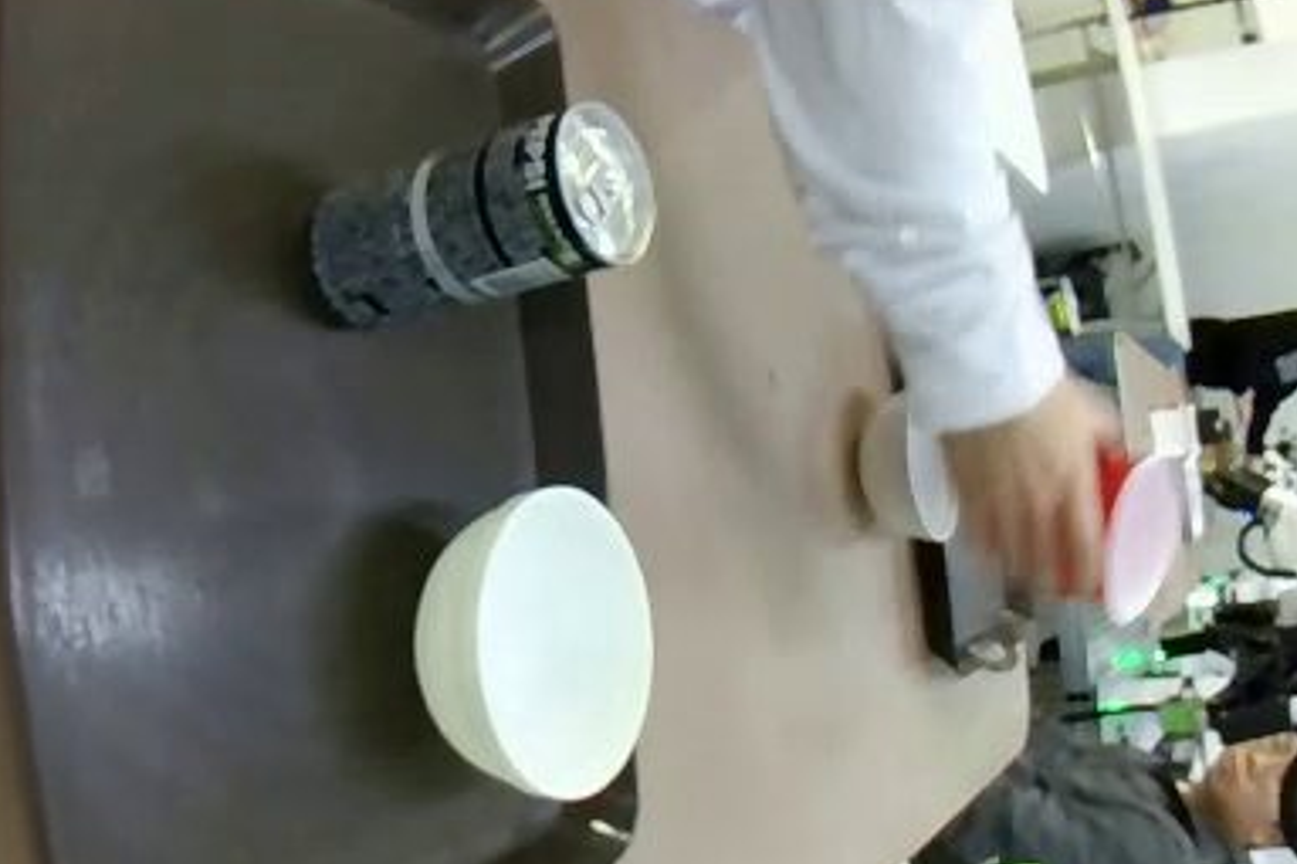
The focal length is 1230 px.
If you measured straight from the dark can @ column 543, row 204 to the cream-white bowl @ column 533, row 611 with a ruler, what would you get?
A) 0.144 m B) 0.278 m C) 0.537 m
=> A) 0.144 m
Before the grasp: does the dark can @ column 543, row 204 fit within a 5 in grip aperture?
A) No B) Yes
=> B) Yes
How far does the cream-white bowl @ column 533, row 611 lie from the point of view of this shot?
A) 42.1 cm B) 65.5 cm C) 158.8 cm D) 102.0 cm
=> A) 42.1 cm
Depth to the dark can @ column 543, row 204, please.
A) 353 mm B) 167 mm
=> A) 353 mm
